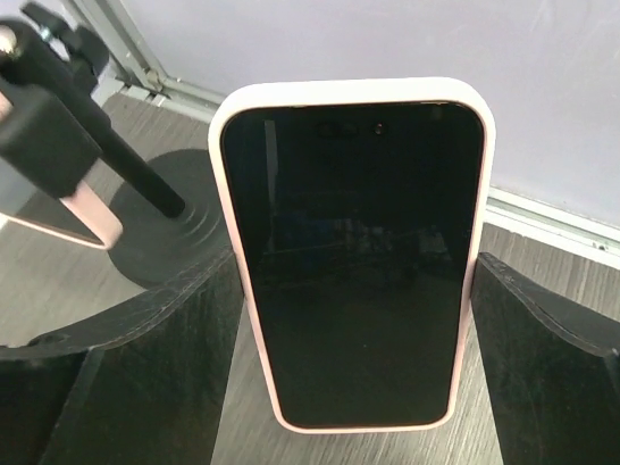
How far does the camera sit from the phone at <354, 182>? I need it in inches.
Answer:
Somewhere near 4.8 inches.
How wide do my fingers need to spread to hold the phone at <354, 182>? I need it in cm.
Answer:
Best guess: 7.3 centimeters.
